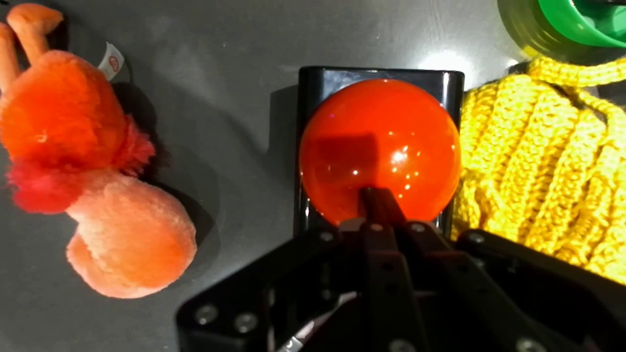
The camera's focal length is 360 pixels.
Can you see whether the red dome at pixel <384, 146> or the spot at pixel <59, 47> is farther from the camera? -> The spot at pixel <59, 47>.
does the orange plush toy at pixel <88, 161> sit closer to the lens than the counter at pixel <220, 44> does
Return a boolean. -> True
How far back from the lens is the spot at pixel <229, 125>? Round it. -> 11 in.
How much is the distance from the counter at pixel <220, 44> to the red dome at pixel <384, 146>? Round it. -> 7 in.
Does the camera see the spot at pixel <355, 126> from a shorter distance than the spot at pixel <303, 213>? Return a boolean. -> True
